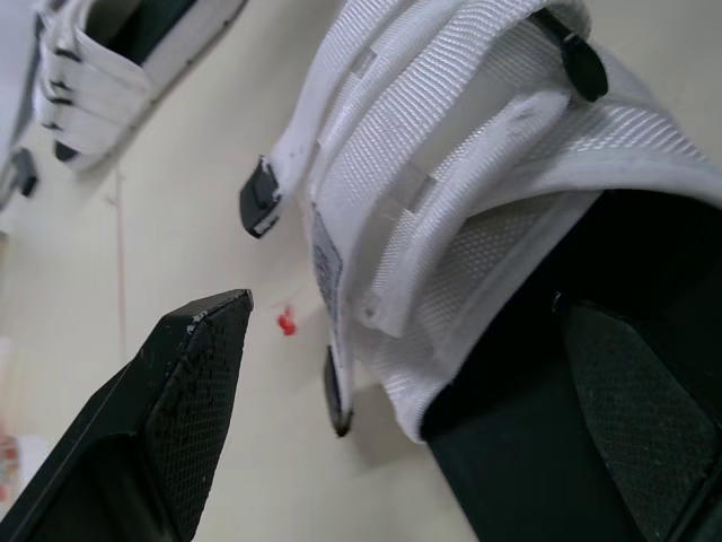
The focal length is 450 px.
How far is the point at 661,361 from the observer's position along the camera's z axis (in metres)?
0.064

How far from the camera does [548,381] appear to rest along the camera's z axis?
99 millimetres

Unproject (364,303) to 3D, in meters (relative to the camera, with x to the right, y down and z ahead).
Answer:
(0.000, 0.007, 0.096)

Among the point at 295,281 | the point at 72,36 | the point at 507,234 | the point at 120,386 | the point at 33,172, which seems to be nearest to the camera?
the point at 120,386

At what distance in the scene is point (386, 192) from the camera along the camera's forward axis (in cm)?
8.5

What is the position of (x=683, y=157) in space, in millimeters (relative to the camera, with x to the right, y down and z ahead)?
(55, -20, 75)

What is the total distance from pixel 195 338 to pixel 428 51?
7.1 cm

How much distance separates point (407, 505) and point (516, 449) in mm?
40

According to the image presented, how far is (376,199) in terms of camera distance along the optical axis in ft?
0.280

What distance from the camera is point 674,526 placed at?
6.2 cm

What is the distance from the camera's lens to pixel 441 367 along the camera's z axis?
0.317 ft

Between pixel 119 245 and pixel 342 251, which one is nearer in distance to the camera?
pixel 342 251

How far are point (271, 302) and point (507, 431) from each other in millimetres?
116

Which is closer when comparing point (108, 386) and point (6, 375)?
point (108, 386)

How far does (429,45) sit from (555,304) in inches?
2.44

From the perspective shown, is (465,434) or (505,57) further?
(465,434)

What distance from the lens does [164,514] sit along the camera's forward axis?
6.0 cm

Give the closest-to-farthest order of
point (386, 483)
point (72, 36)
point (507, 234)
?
point (507, 234) → point (386, 483) → point (72, 36)

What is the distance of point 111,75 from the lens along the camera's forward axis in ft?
1.046

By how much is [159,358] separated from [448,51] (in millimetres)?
73

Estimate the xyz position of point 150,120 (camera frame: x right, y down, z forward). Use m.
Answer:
(-0.166, -0.118, 0.342)

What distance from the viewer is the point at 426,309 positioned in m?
0.095

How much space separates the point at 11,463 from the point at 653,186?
16.50 inches
